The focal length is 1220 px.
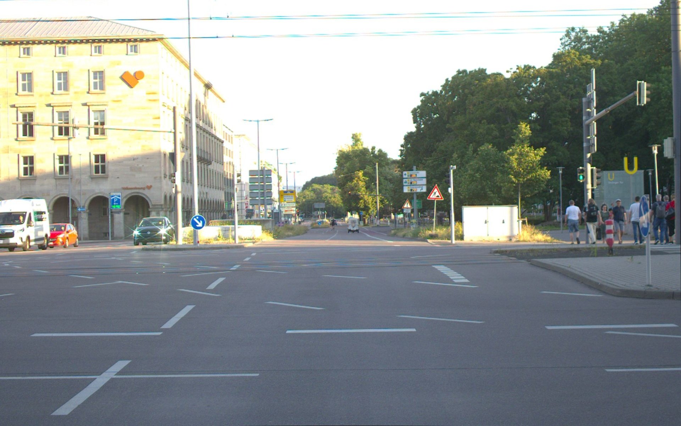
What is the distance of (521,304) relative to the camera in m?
16.8

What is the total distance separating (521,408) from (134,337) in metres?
6.13

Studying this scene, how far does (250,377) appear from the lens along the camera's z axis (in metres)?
10.4

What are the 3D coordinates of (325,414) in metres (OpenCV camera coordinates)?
(-0.09, 1.47, 8.73)

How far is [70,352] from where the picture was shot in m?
12.4

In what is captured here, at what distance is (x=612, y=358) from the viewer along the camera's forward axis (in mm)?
11359

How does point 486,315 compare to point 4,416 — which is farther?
point 486,315

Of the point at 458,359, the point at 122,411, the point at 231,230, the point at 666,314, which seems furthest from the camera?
the point at 231,230

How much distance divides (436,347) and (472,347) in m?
0.38

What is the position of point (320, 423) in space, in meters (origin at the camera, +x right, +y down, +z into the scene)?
(-0.12, 1.46, 8.35)

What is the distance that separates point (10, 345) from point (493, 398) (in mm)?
6062

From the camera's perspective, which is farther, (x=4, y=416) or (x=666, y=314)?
(x=666, y=314)

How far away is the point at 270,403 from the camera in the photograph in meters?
9.05

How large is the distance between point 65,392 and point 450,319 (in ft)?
21.1

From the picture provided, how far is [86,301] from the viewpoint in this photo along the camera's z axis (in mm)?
18609

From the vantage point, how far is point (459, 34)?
29.9 metres

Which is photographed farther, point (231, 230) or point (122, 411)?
point (231, 230)

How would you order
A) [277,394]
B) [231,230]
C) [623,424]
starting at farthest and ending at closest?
[231,230]
[277,394]
[623,424]

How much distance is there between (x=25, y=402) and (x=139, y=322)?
609cm

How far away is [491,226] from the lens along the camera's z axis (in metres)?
60.4

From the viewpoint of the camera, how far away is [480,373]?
1047 centimetres

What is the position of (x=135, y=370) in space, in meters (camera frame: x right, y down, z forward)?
(-1.82, 1.44, 10.93)

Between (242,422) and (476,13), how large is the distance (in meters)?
20.0
